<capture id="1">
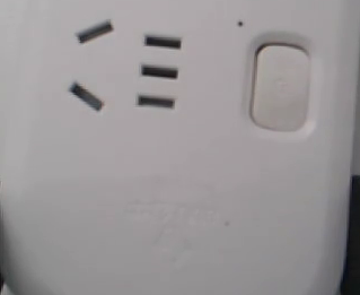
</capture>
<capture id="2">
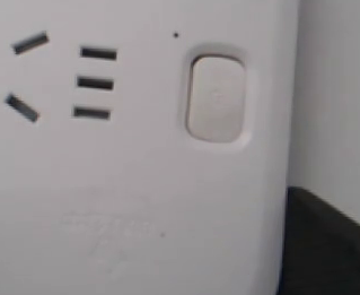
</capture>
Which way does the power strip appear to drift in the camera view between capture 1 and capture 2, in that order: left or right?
left
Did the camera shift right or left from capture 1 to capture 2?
right
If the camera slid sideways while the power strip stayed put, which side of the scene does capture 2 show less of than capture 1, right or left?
left
